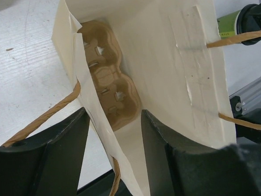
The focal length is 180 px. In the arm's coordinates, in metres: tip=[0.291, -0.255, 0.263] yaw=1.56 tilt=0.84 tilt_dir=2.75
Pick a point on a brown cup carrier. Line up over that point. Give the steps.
Brown cup carrier: pixel (108, 85)
Where the gripper would land: (75, 86)
Gap right in the image ~ 0.061 m
Gap up in the image ~ 0.004 m
Image right, in the arm's axes = (cos(yaw), sin(yaw)) = (cos(1.56), sin(1.56)) = (0.011, 1.000)
Image up, in the arm's axes = (-sin(yaw), cos(yaw)) = (-1.000, 0.011)
Move = gap right * image right + gap up * image up = 0.061 * (0.011, 1.000) + 0.004 * (-1.000, 0.011) = (-0.003, 0.061) m
Goal = tip + move = (0.291, -0.255) + (-0.003, 0.061) = (0.288, -0.194) m
Distance to move = sqrt((-0.003)**2 + 0.061**2) = 0.061 m
Lined up already (within 0.02 m)? 0.061 >= 0.02, so no
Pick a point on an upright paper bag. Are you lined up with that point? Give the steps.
Upright paper bag: pixel (174, 72)
Where the gripper would land: (75, 86)
Gap right in the image ~ 0.100 m
Gap up in the image ~ 0.034 m
Image right, in the arm's axes = (cos(yaw), sin(yaw)) = (cos(1.56), sin(1.56)) = (0.011, 1.000)
Image up, in the arm's axes = (-sin(yaw), cos(yaw)) = (-1.000, 0.011)
Move = gap right * image right + gap up * image up = 0.100 * (0.011, 1.000) + 0.034 * (-1.000, 0.011) = (-0.033, 0.100) m
Goal = tip + move = (0.291, -0.255) + (-0.033, 0.100) = (0.258, -0.155) m
Distance to move = sqrt((-0.033)**2 + 0.100**2) = 0.105 m
Lined up (within 0.02 m)? 0.105 >= 0.02, so no
